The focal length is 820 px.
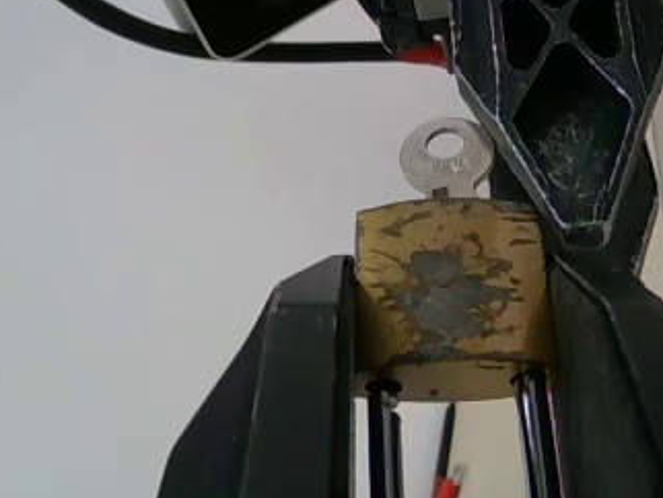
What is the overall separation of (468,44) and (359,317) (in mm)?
43

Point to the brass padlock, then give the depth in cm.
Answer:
[447, 289], 9.4 cm

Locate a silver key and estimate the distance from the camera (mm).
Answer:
(443, 157), 106 mm

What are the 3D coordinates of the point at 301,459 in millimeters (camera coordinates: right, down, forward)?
(-2, 17, 64)

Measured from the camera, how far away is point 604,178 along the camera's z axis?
9.9cm

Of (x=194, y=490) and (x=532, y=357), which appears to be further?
(x=532, y=357)

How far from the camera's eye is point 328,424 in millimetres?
67

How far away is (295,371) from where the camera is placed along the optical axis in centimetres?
7.3

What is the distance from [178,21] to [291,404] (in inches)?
5.09

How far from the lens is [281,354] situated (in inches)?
2.98

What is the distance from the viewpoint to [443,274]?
95 mm

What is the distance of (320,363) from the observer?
0.244ft

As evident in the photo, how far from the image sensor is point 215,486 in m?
0.064

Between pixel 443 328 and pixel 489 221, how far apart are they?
0.014 meters

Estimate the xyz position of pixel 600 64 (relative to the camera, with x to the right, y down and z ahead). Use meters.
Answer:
(0.034, -0.024, 0.101)

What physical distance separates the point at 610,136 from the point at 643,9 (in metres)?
0.019

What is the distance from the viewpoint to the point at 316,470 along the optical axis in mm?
63
